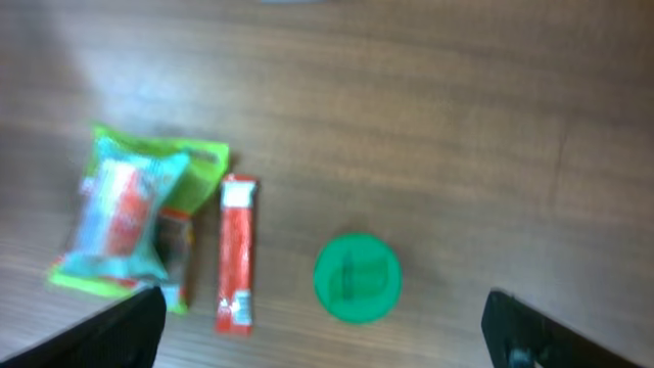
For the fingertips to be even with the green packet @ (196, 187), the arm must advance 225 mm.
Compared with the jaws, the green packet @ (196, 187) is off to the left.
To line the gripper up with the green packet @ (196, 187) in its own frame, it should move 128 mm to the left and 69 mm down.
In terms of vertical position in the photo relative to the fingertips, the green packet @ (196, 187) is further up.
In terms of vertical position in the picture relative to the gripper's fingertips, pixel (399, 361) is further down.
